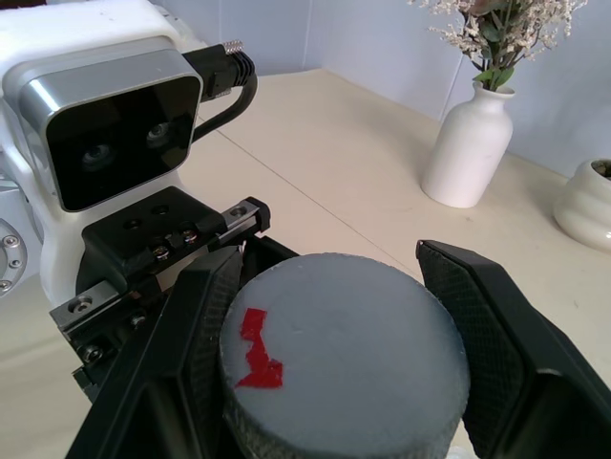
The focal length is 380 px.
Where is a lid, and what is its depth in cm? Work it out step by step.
Pixel: (349, 367)
Endpoints: (219, 356), (465, 356)
Apparent size = 465 - 219 = 246 px
True size ~ 4.6 cm
Distance from the camera = focal length * true size / apparent size = 380 * 4.6 / 246 = 7.1 cm
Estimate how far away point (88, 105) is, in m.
0.082
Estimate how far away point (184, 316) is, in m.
0.066
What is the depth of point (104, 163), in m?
0.099
